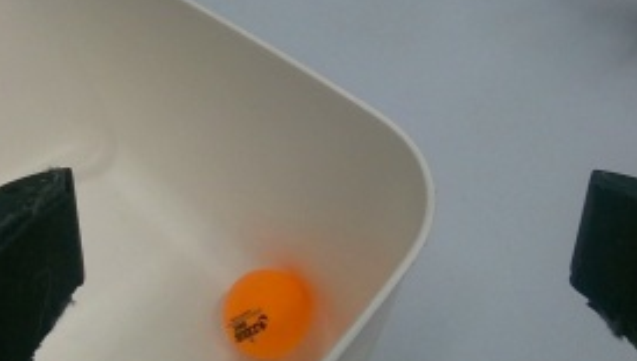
> In the actual world, the spot at (445, 82) is how far from the spot at (526, 308)?
19.1 cm.
> What distance separates the spot at (370, 57) from the spot at (163, 61)?
23.8 cm.
> Which is farther from the spot the photo was taken from, the spot at (133, 269) or the spot at (163, 61)?
The spot at (133, 269).
> The spot at (445, 82) — depth?
40.8 cm.
